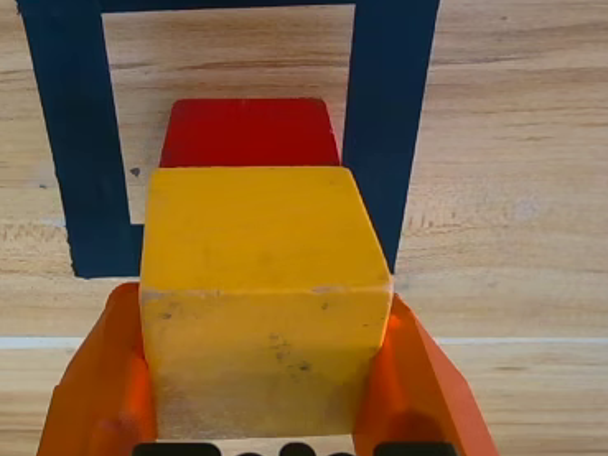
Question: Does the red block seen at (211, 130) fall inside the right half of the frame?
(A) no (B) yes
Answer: (A) no

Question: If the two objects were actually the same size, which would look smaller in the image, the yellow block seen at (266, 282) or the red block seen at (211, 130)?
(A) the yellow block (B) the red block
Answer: (B) the red block

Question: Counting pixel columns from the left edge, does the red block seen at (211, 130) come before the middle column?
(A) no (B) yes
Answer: (B) yes

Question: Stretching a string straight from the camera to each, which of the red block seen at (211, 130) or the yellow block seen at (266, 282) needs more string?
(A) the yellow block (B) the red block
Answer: (B) the red block

